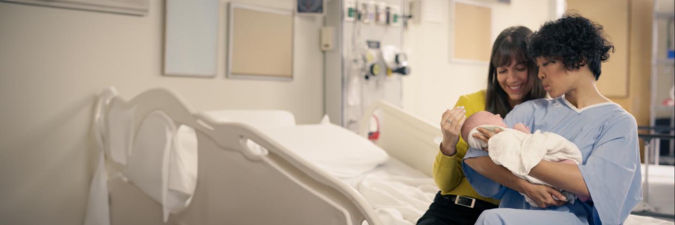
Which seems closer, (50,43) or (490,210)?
(490,210)

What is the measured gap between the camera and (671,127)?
2.80 meters

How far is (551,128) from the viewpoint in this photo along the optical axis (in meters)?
1.08

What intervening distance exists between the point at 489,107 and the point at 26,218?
242cm

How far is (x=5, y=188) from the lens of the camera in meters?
2.35

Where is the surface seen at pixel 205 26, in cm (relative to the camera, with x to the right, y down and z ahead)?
(-81, -52, 274)

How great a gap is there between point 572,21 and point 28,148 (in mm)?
2586

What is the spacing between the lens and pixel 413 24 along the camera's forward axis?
3695 mm

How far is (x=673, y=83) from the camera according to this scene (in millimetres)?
3566

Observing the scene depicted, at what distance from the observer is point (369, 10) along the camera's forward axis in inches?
127

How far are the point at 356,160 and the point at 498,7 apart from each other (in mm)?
2793

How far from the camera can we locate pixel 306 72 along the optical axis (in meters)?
3.18

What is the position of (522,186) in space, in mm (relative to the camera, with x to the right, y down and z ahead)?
(415, 165, 1007)

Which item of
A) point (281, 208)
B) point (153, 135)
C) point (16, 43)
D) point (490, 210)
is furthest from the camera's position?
point (16, 43)

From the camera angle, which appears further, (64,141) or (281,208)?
(64,141)

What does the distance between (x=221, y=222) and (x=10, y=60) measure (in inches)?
62.9

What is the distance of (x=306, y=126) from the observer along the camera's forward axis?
240 centimetres

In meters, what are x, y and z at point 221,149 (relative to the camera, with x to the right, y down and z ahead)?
(-0.41, 0.13, 1.58)

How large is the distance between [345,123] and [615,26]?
2725mm

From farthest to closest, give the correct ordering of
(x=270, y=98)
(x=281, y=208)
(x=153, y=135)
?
(x=270, y=98), (x=153, y=135), (x=281, y=208)

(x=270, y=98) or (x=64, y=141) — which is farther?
(x=270, y=98)

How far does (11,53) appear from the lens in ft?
7.50

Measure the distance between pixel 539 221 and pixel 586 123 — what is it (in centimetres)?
26
